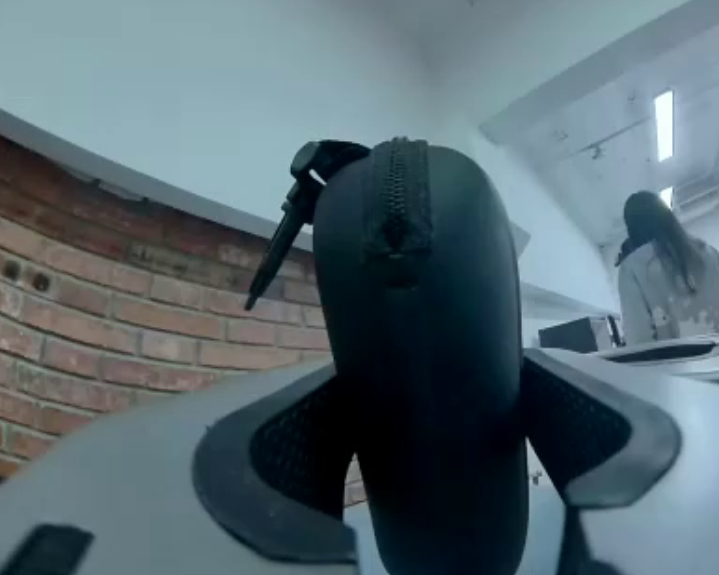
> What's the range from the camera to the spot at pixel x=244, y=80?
27 inches
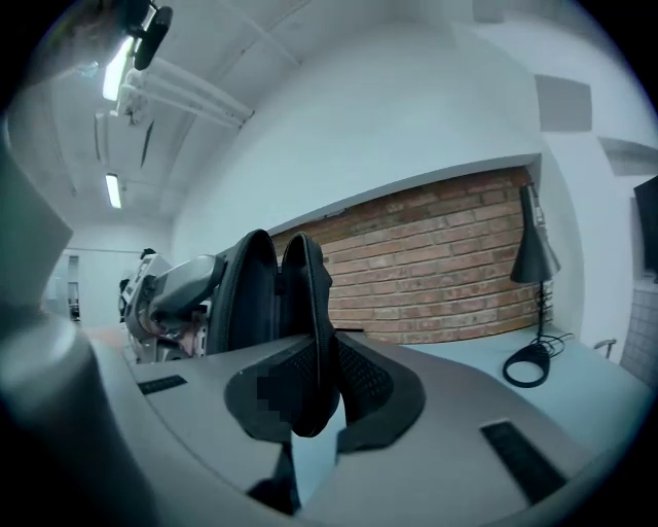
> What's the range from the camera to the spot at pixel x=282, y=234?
40 inches
